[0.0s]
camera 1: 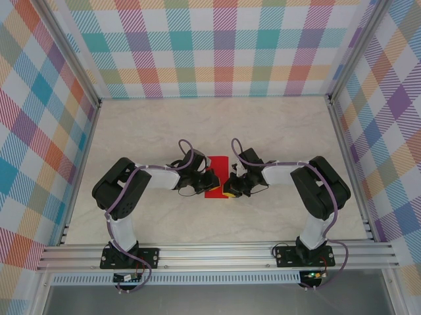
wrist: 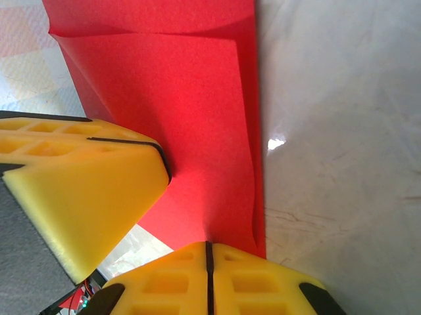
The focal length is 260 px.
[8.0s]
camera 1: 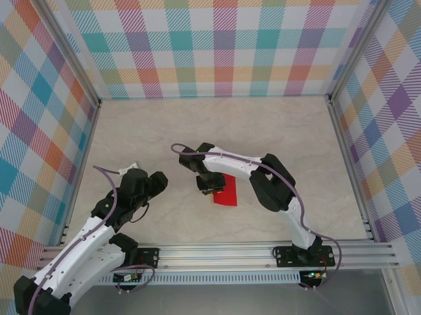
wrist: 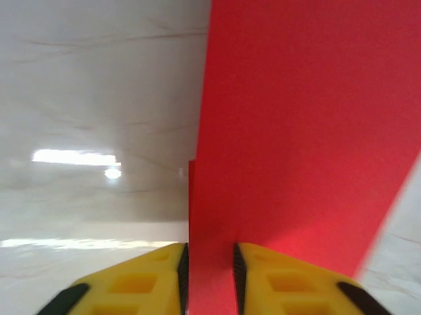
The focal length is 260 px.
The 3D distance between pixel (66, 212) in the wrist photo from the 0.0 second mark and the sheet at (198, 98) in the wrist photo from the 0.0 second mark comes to 42 millimeters.
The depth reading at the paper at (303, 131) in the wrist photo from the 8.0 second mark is 80 millimeters.
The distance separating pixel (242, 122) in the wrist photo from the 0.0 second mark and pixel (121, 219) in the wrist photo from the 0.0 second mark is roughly 44 millimeters.
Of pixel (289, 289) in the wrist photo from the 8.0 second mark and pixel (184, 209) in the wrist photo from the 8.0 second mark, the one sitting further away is pixel (184, 209) in the wrist photo from the 8.0 second mark.
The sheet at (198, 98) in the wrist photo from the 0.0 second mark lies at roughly 61 millimeters from the camera.
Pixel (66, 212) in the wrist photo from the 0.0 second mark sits 62 millimeters from the camera.
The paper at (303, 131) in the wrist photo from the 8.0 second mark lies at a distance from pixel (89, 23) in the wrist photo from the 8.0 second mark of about 68 millimeters.
